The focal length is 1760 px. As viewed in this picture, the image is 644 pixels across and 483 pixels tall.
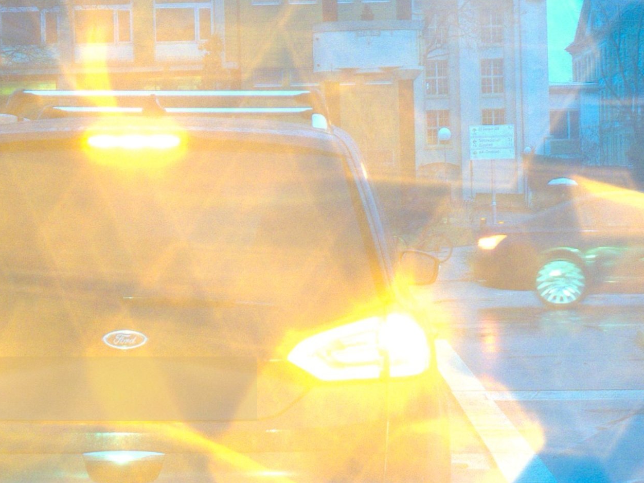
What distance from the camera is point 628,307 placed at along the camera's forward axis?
1259 cm

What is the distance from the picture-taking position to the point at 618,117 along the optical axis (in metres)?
12.6

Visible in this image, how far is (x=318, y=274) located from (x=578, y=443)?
8162 millimetres

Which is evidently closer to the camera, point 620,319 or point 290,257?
point 290,257

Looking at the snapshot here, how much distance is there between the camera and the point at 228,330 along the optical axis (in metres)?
4.69

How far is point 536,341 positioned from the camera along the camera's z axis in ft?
41.5

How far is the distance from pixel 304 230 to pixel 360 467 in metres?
0.65

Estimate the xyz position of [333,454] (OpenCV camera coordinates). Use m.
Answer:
(0.03, 0.58, 4.79)

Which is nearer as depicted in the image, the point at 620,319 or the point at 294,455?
the point at 294,455

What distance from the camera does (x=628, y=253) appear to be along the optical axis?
12.6 meters

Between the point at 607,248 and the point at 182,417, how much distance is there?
27.1 feet

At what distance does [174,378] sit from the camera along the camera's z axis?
474 centimetres

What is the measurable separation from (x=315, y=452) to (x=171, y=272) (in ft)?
2.04

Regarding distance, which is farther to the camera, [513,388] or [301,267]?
[513,388]

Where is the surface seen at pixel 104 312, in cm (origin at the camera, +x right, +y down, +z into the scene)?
(-58, 19, 475)

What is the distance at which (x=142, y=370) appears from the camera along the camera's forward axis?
187 inches

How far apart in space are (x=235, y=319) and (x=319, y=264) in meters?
0.27

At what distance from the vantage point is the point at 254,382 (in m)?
4.74

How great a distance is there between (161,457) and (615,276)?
8.32 meters

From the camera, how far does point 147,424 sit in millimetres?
4697

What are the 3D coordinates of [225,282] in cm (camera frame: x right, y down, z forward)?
(-26, 11, 478)
